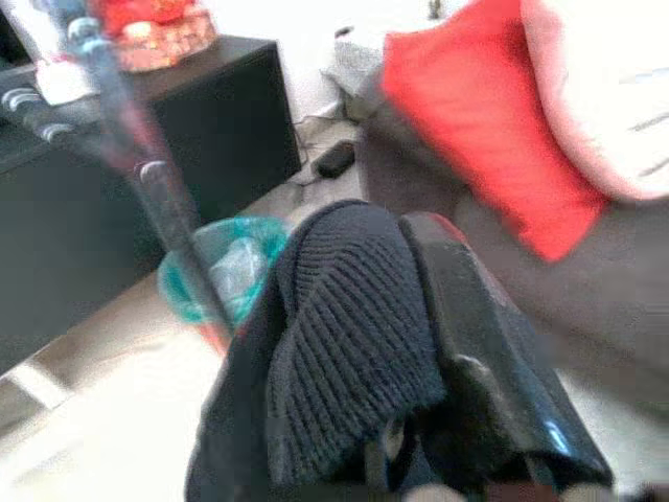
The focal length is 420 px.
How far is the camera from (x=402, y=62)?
0.526 meters

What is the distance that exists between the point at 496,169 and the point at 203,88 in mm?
584

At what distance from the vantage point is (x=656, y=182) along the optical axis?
0.469 meters

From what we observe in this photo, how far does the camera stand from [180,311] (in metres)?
0.770

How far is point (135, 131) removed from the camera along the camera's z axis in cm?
25.6

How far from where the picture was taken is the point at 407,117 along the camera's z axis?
585mm

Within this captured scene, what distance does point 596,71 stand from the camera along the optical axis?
17.03 inches

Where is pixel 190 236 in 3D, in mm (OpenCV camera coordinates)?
(-113, -8, 329)

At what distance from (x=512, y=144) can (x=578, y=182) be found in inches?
3.79

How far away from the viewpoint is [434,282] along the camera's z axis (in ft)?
0.204

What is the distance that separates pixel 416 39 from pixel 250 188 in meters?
0.587

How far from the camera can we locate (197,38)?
921 mm

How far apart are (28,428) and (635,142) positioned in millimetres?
1181

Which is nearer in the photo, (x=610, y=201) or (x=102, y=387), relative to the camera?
(x=610, y=201)

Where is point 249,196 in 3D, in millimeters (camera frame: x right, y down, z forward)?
(-206, -121, 1015)

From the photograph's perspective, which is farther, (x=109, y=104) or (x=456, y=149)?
(x=456, y=149)

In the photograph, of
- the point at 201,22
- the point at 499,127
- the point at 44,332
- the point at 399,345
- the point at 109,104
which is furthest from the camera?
the point at 201,22
